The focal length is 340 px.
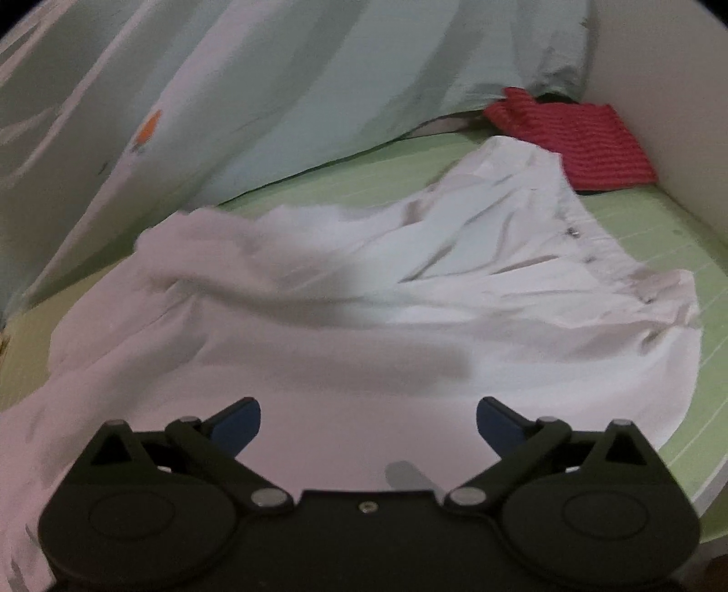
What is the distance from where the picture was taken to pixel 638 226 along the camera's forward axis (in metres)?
0.349

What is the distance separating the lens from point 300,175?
0.536m

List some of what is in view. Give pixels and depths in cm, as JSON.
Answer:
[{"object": "red folded cloth", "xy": [577, 141], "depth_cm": 42.3}]

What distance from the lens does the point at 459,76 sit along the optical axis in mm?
472

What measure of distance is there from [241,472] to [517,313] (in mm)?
248

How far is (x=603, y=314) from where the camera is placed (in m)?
0.246

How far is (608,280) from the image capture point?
10.90 inches

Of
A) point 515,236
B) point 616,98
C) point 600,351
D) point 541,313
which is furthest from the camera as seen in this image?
point 616,98

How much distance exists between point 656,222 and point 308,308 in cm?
49.0

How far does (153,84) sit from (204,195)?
0.711 ft

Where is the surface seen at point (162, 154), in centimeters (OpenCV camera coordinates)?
(-33.0, -25.2, 41.4)

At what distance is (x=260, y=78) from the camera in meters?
0.385

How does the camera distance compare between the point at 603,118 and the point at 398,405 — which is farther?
the point at 603,118

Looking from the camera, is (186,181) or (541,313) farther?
(186,181)

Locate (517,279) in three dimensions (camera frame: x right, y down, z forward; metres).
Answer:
(0.126, -0.031, 0.276)

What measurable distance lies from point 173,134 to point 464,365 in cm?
51.2

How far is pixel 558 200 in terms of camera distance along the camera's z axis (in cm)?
34.8

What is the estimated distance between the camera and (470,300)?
0.273 m
